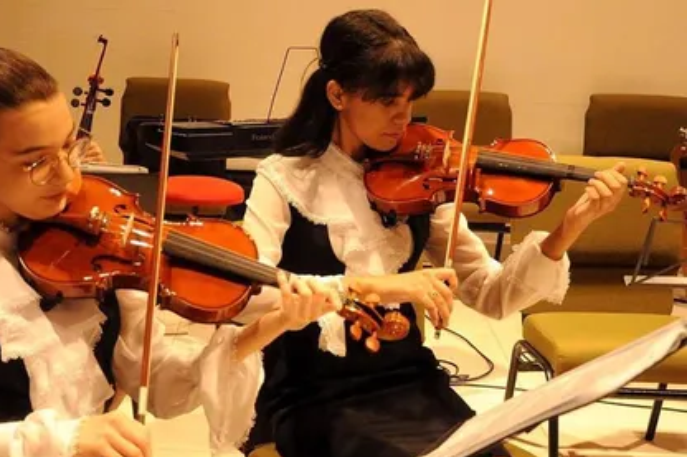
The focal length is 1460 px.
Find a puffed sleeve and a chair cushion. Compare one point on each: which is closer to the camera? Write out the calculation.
Puffed sleeve: pixel (189, 375), depth ≈ 250.1 cm
Chair cushion: pixel (202, 192), depth ≈ 471.6 cm
Depths: 250.1 < 471.6
Closer to the camera: puffed sleeve
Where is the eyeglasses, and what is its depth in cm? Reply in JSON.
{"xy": [53, 162], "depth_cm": 233.2}
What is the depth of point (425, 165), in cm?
294.0
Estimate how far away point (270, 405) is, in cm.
285.6
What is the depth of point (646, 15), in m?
6.065
